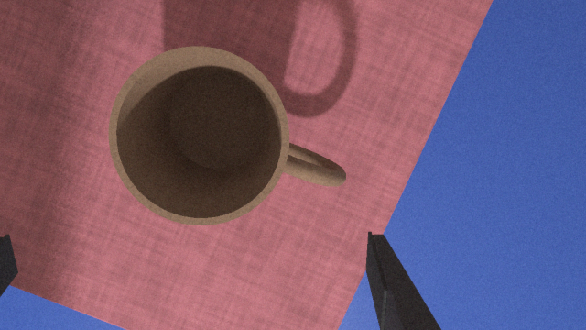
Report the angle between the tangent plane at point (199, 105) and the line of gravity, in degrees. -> 90
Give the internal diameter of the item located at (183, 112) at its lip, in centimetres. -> 8
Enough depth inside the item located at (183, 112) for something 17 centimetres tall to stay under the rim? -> no
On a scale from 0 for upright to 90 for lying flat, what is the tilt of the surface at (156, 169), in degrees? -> 5
